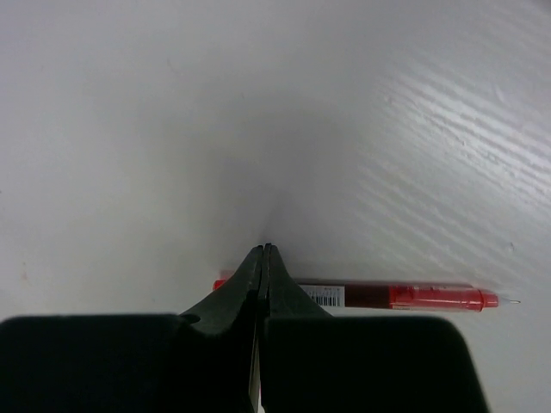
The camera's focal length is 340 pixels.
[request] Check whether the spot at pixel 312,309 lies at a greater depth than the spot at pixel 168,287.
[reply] No.
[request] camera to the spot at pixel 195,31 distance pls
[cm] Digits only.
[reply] 13.9
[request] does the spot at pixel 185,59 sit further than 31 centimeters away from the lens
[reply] No.
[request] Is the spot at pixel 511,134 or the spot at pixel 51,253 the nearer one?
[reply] spot at pixel 511,134
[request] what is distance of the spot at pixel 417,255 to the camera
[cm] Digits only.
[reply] 14.0
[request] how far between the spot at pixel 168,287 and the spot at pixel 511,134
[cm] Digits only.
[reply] 16.3
